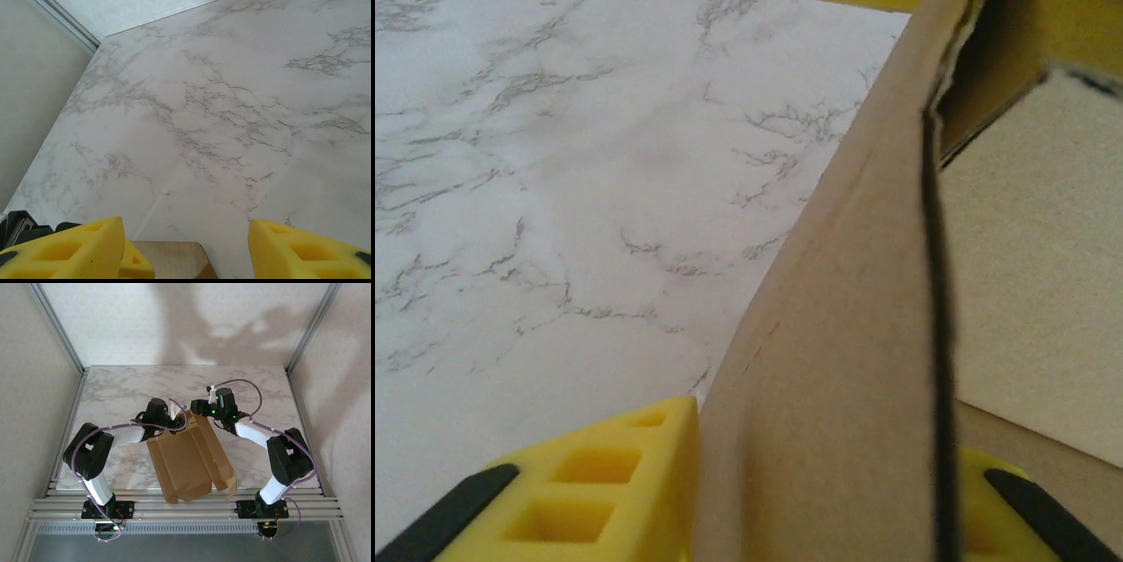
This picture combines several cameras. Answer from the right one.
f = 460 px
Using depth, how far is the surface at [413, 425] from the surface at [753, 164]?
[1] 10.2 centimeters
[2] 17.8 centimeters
2
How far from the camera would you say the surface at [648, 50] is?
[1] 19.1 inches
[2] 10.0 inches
2
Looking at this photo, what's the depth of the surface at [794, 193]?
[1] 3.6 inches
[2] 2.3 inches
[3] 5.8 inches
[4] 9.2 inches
4
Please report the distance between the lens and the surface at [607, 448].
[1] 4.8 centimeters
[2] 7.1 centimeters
2
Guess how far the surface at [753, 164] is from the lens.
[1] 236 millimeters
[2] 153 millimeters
1
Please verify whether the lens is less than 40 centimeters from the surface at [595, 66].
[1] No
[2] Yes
2
